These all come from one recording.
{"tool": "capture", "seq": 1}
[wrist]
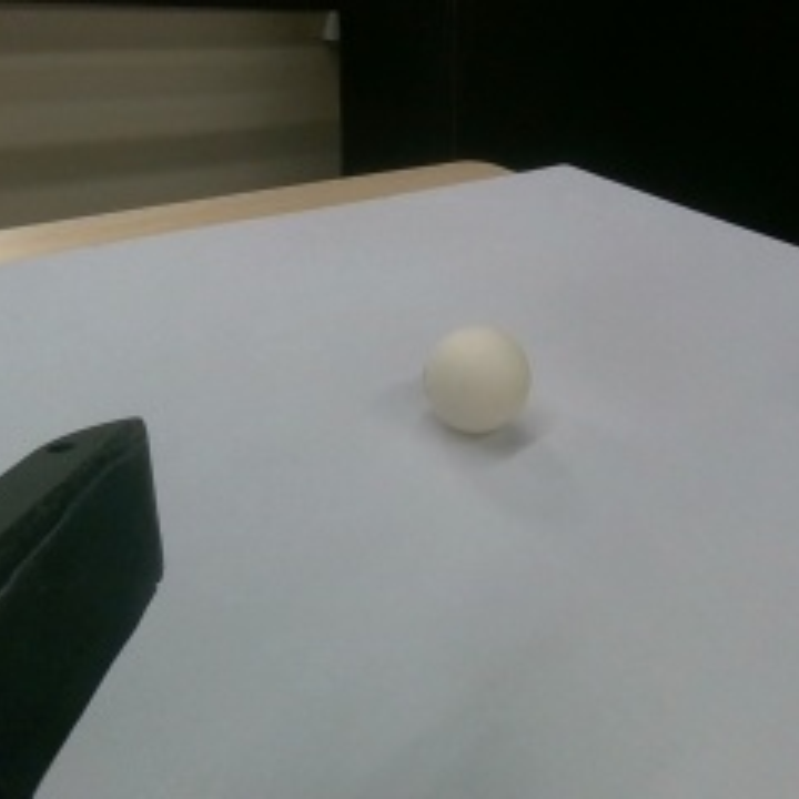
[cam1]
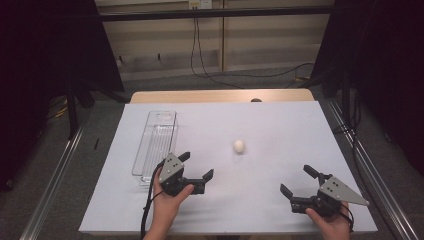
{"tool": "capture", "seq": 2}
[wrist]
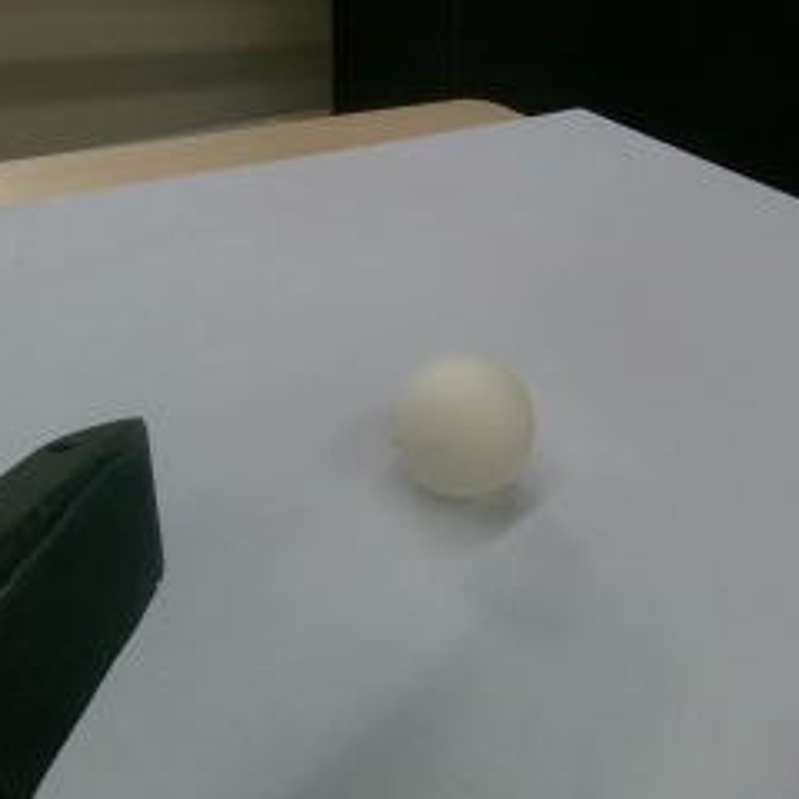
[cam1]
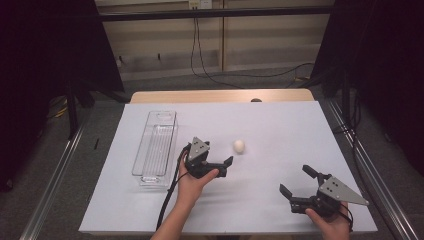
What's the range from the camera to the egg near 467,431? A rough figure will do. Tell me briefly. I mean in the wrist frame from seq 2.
Roughly 19 cm from the viewpoint.
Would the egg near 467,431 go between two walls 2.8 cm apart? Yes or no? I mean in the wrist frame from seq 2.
no
